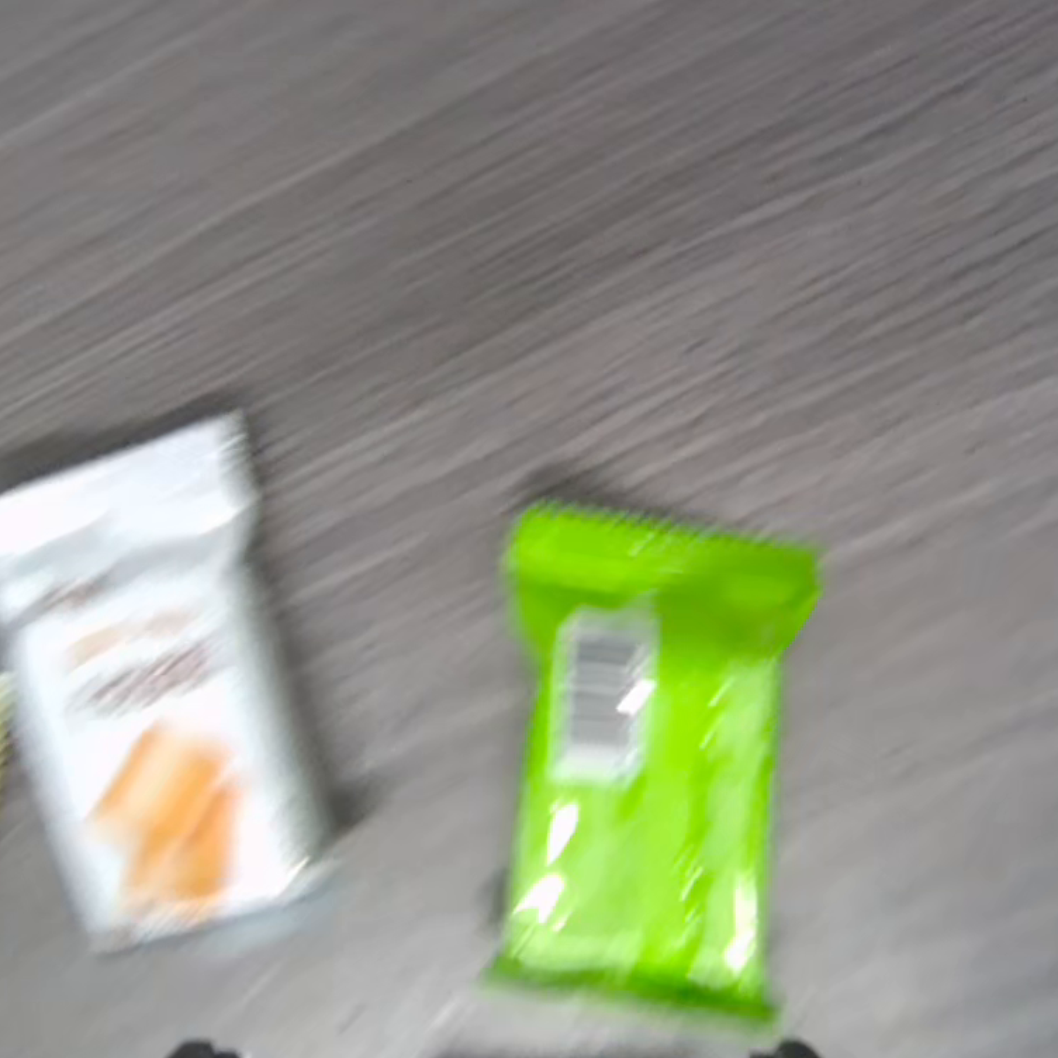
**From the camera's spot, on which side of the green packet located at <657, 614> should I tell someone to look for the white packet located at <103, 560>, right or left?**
Left

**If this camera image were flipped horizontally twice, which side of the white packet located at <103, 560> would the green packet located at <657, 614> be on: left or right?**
Right

